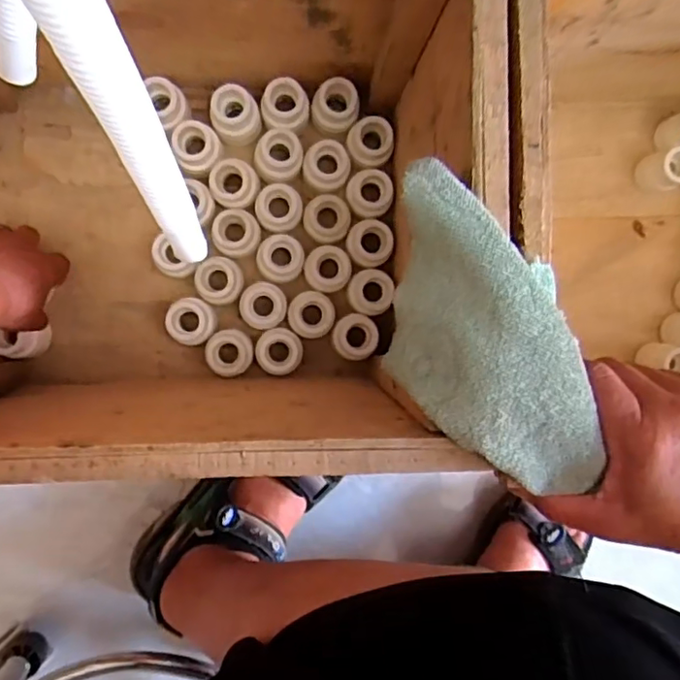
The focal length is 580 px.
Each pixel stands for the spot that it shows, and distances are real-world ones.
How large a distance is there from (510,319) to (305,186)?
1.048ft

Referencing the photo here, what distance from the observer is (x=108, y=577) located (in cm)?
57.3

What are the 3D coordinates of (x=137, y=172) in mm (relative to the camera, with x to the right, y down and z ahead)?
(-72, -60, 208)

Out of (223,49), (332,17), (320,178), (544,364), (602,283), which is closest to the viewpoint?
(544,364)

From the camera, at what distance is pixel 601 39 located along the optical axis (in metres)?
0.441

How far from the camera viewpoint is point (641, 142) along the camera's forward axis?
0.603 metres

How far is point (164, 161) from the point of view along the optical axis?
0.216m

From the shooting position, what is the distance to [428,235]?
0.311m

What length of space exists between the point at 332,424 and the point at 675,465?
0.181 meters

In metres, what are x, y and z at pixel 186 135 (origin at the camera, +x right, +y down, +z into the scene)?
(-0.134, -0.179, 0.511)

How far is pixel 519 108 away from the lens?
0.315m

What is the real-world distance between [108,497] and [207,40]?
42.3cm

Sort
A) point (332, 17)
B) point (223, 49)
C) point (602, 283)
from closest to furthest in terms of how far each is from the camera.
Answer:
point (332, 17)
point (223, 49)
point (602, 283)

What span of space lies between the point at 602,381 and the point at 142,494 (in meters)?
0.442

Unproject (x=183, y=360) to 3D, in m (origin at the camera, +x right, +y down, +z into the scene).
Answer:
(-0.150, 0.020, 0.557)

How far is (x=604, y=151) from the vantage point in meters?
0.595

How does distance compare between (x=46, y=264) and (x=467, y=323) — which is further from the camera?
(x=46, y=264)

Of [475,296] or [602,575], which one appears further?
[602,575]

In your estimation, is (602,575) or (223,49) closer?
(223,49)

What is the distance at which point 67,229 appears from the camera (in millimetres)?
545

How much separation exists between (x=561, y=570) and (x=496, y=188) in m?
0.400

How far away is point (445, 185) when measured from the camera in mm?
308

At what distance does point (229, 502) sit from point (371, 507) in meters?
0.156
